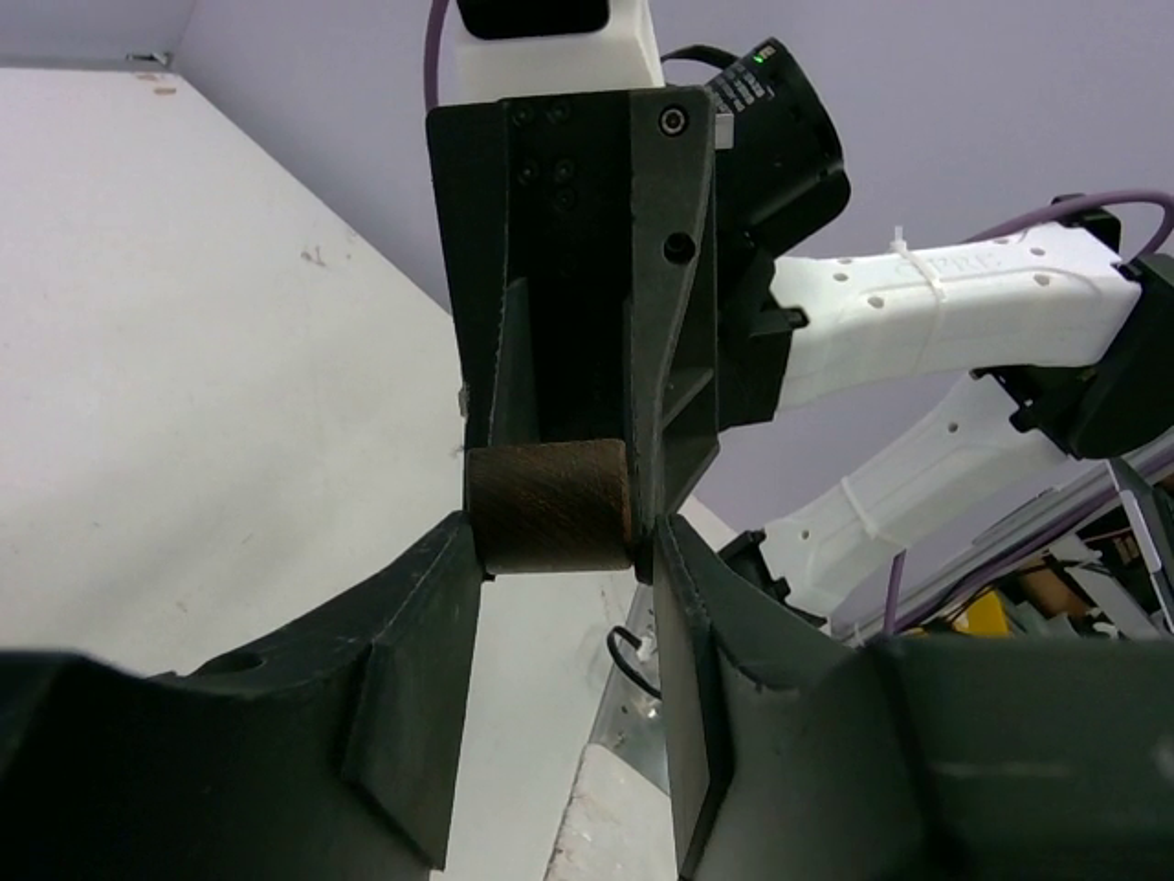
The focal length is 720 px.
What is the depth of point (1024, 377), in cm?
42.7
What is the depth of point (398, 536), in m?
0.547
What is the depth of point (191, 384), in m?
0.512
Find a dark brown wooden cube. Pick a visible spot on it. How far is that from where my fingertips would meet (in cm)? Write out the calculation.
Where the fingertips would meet: at (559, 564), depth: about 14.8 cm
Dark brown wooden cube: at (549, 509), depth: about 15.0 cm
Forward = object depth - fingertip depth = 15.0 - 14.8 = 0.2 cm
Right of the fingertips: about -0.2 cm
Down from the fingertips: about -1.1 cm
Straight-line distance = sqrt(forward^2 + right^2 + down^2) = sqrt(0.2^2 + (-0.2)^2 + (-1.1)^2) = 1.1 cm
